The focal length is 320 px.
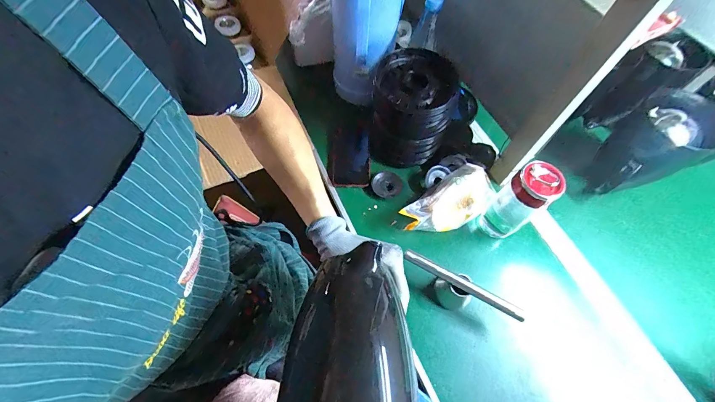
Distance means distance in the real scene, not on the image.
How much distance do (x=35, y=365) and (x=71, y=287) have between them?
51mm

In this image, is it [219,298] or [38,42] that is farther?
[219,298]

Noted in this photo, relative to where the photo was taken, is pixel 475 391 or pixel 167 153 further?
pixel 475 391

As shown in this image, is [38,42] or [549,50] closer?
[38,42]

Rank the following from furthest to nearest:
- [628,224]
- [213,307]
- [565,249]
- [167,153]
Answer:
[628,224]
[565,249]
[213,307]
[167,153]

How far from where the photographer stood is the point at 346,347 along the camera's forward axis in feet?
1.055

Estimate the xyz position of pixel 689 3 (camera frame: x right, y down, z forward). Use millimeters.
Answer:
(706, -421, 691)

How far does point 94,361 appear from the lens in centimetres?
24.3

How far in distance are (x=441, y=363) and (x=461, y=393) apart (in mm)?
51

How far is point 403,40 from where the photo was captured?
86.5cm

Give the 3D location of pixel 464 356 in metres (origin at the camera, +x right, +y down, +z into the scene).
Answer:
(0.176, 0.255, 0.532)

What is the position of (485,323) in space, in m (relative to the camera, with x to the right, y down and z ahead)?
(0.217, 0.208, 0.551)

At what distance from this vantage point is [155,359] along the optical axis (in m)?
0.327

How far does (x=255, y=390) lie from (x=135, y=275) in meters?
0.293

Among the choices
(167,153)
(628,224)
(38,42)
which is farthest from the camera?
(628,224)

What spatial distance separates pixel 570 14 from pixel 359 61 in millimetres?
338

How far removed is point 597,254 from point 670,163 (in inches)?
9.09

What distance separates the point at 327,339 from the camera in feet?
1.074

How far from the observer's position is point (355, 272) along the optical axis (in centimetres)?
33.8

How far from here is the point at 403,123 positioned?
61.6cm

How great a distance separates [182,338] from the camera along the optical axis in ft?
1.182

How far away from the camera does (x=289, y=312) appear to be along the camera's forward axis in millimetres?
462

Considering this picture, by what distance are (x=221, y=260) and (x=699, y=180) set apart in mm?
892
